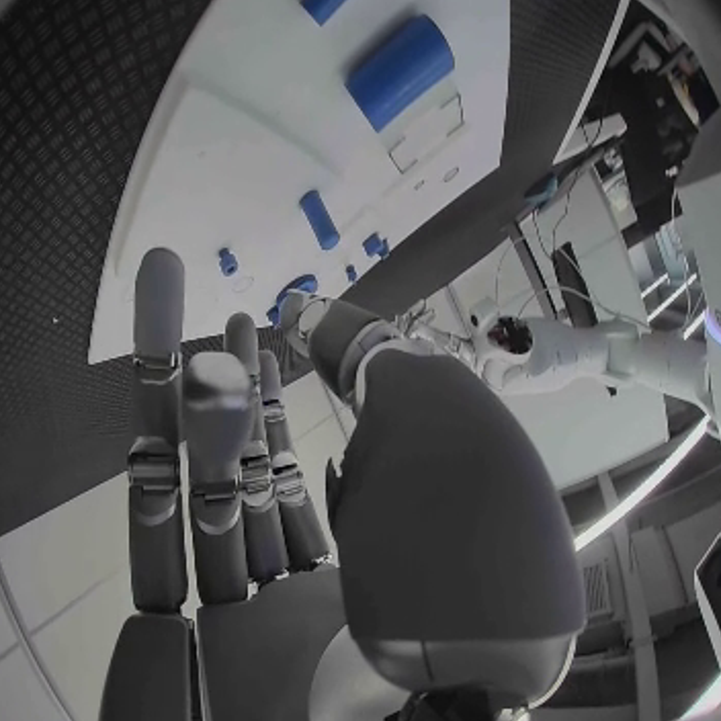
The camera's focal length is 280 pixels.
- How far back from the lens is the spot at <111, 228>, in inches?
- Roughly 4.9 in.
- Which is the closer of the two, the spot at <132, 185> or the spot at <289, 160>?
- The spot at <132, 185>.
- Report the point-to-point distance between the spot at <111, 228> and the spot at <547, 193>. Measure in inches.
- Roughly 32.6 in.
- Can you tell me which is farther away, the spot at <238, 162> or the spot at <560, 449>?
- The spot at <560, 449>.
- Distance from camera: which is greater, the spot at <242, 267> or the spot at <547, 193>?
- The spot at <547, 193>.
